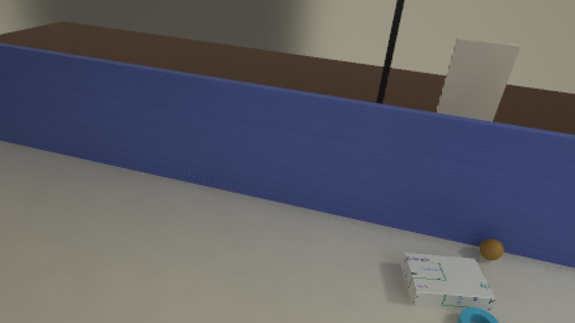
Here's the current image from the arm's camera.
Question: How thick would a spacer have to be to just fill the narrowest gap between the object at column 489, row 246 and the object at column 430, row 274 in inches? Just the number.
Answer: 1.9

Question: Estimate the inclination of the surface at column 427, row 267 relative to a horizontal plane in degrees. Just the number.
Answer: 0

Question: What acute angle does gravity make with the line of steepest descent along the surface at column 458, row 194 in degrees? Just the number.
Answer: 0

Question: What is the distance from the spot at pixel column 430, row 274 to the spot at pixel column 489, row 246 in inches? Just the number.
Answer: 6.5

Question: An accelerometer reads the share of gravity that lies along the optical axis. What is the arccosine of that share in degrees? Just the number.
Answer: 63

